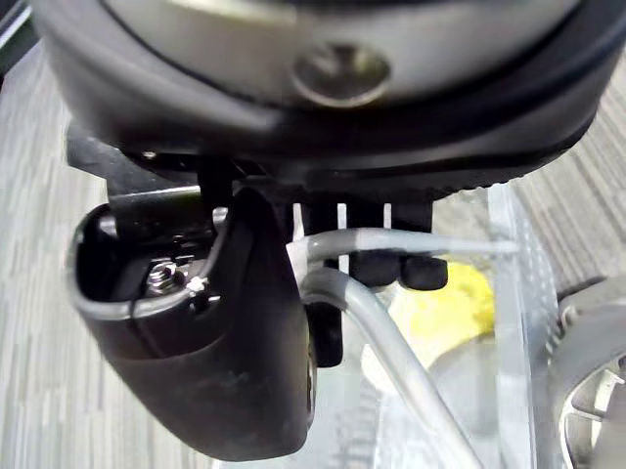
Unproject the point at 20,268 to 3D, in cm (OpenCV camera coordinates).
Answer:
(-96.7, 9.3, 94.4)

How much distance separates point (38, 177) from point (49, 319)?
1.514ft

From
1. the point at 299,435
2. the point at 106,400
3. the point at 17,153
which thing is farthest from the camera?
the point at 17,153

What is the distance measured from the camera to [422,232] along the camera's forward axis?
11.5cm

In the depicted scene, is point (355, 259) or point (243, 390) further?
point (355, 259)

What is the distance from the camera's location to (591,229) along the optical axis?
0.410 m

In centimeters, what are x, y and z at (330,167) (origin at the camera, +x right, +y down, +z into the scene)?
(0.2, -1.5, 6.1)

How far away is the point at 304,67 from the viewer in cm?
4.5

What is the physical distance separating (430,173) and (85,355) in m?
0.978

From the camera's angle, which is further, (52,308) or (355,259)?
(52,308)

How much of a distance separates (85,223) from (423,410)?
0.126m

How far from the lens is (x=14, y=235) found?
38.51 inches

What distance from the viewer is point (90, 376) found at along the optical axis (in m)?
0.735

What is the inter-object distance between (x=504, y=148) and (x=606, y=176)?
51.9cm

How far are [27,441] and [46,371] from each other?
0.786 ft

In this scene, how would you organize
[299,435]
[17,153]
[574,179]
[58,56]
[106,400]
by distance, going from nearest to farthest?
[58,56]
[299,435]
[574,179]
[106,400]
[17,153]

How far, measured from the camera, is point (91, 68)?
44 millimetres

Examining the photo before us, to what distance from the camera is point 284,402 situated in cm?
7.3

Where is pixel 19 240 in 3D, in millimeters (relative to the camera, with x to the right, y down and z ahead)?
(-989, 4, 963)

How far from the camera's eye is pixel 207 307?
4.9 cm

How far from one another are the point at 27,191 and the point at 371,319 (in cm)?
131.9

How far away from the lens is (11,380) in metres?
0.909

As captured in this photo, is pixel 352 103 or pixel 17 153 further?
pixel 17 153
